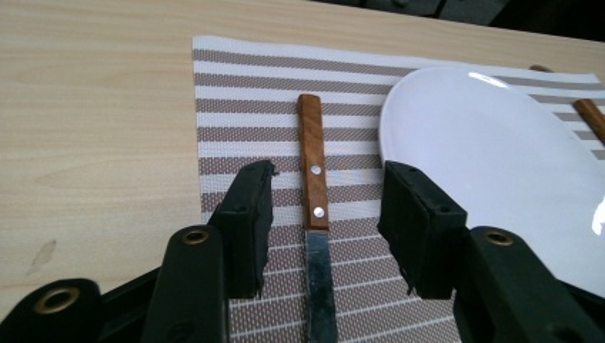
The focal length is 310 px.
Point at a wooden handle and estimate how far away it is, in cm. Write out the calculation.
Pixel: (310, 103)
Opposite edges: (302, 163), (324, 162)
Apparent size = √((324 - 302)² + (163 - 162)²) = 22 px
True size ≈ 1.4 cm
Distance = focal length × true size / apparent size = 310 × 1.4 / 22 = 19.7 cm
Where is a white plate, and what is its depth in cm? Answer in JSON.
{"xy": [467, 129], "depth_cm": 24.9}
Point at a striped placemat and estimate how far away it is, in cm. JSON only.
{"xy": [253, 75], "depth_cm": 22.6}
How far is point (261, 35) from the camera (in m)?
0.250
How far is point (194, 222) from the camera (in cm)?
16.3
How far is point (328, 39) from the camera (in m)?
0.271
